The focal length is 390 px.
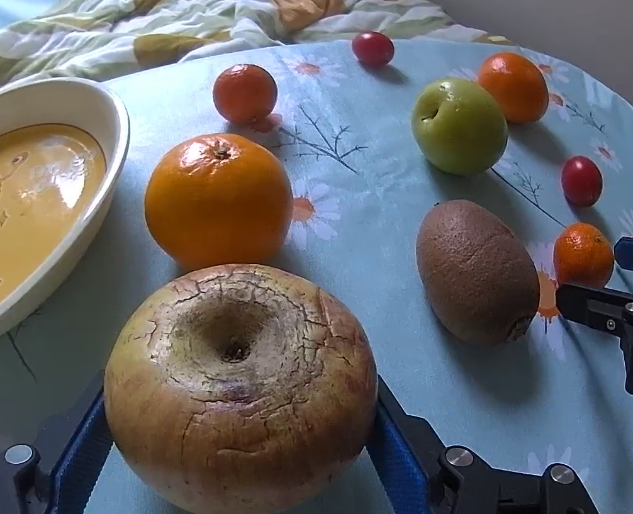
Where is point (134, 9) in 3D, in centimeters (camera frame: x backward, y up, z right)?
(-79.3, 67.1, -44.2)

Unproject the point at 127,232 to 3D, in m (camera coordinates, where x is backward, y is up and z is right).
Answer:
(-0.170, 0.013, -0.090)

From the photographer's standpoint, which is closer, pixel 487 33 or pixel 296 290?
pixel 296 290

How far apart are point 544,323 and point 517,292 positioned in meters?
0.051

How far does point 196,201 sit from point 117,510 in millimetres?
115

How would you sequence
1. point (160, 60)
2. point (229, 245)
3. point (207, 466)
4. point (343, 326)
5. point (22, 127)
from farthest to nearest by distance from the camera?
point (160, 60) > point (22, 127) > point (229, 245) > point (343, 326) > point (207, 466)

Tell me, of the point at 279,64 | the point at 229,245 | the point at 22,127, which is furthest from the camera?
the point at 279,64

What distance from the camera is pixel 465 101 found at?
179 mm

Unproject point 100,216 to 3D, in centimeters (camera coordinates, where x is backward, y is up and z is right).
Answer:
(-14.2, 1.8, -8.8)

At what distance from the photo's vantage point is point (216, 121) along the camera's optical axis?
22.3 cm

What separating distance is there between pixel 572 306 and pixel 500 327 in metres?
0.061

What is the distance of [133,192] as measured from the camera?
184 mm

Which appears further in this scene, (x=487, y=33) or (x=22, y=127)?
(x=487, y=33)

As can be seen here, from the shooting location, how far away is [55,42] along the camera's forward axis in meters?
0.609

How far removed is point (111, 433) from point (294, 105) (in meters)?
0.216

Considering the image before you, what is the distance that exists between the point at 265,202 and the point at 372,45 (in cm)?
20.3

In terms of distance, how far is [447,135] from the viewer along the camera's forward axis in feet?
0.604

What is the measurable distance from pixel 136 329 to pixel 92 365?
68mm

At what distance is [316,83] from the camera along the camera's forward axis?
0.257 m

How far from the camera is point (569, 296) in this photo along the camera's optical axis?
15.8cm

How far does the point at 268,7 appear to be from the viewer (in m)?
0.662

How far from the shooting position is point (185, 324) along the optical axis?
0.284 ft

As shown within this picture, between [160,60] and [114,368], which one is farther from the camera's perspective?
[160,60]
